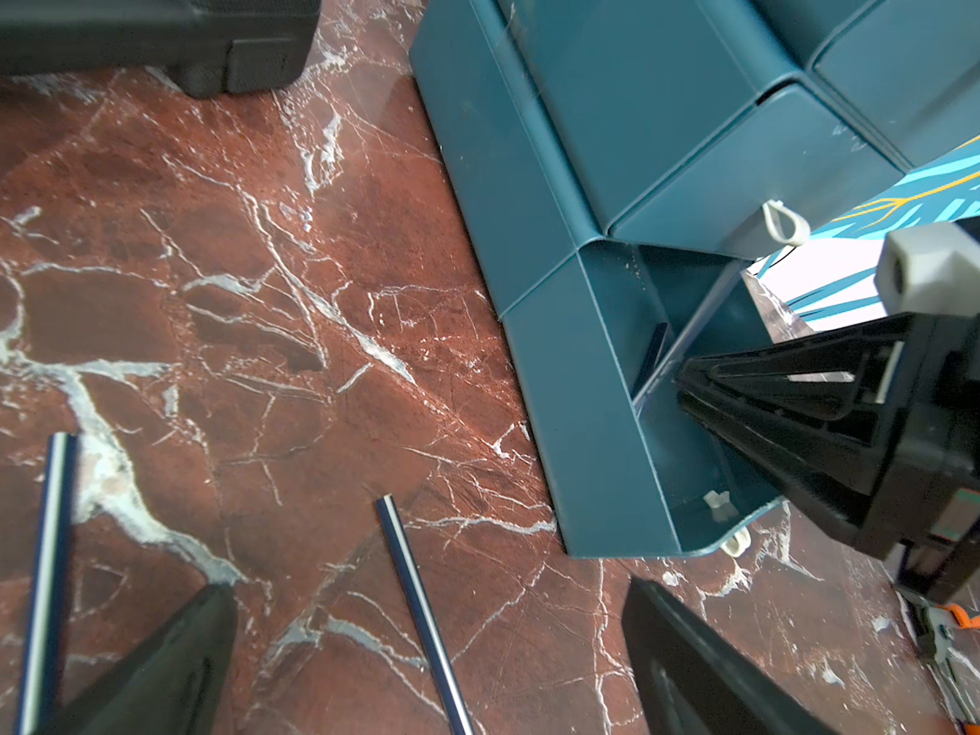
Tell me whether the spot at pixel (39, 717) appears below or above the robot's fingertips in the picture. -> Below.
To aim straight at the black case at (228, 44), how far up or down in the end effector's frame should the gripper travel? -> 12.4 cm up.
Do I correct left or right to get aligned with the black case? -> Left.
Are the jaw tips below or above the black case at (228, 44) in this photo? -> Below.
